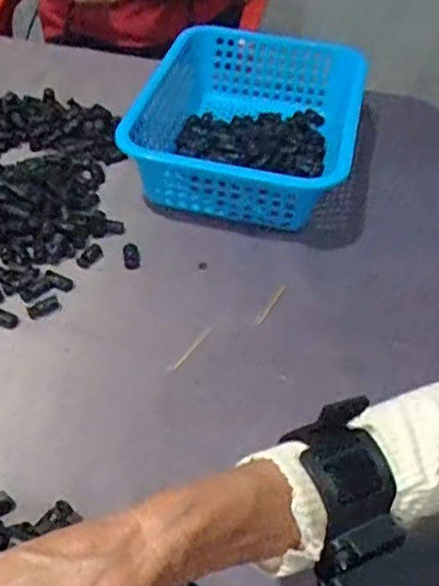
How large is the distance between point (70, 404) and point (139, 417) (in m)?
0.056

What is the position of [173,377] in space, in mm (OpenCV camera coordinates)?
(-36, 67, 510)

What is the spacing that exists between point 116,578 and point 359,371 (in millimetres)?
1229

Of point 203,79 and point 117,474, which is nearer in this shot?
point 117,474

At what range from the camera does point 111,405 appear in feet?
1.615

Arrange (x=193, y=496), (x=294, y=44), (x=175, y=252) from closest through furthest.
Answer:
(x=193, y=496), (x=175, y=252), (x=294, y=44)

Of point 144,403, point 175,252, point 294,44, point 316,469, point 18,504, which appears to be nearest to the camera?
point 316,469

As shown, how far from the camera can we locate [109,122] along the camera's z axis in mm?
753

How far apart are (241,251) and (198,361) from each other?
165 millimetres

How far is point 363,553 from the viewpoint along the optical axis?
0.920ft

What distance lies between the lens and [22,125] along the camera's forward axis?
28.84 inches

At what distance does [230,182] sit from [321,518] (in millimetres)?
400

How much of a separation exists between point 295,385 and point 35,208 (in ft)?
0.989

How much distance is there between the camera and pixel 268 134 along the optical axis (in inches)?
29.60

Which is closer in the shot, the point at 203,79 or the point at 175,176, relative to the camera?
the point at 175,176

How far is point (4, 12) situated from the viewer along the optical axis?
1.061 m

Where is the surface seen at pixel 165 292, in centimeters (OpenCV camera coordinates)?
(-4.8, 0.0, 58.3)

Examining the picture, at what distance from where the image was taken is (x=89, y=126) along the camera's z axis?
0.745 meters

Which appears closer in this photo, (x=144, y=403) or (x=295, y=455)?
(x=295, y=455)

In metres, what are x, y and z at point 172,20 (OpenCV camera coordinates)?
(-0.068, -0.389, 0.957)

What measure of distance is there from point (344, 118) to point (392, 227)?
0.472m

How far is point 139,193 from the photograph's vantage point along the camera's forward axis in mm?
666

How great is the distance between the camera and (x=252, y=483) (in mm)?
267
